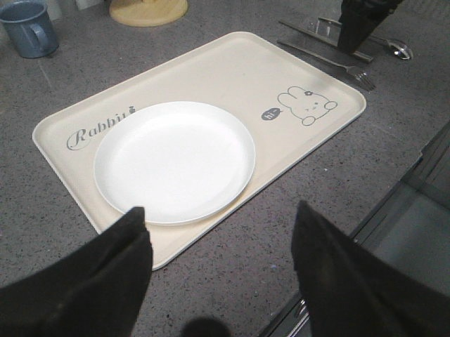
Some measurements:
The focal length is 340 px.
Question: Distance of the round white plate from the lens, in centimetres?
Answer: 41.1

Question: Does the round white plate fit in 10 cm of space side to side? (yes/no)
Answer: No.

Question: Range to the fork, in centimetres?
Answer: 52.3

